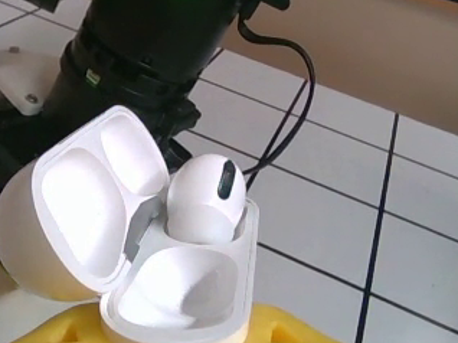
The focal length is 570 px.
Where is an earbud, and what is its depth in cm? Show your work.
Pixel: (208, 185)
Edges: (167, 199), (244, 199)
Span in pixels = 244 - 167 = 77 px
True span ~ 1.5 cm
Depth = focal length * true span / span in pixels = 570 * 1.5 / 77 = 11.1 cm
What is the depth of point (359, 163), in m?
0.50
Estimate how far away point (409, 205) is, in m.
0.46
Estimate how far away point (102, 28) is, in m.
0.23
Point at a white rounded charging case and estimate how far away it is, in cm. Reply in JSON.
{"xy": [79, 216], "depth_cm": 8.5}
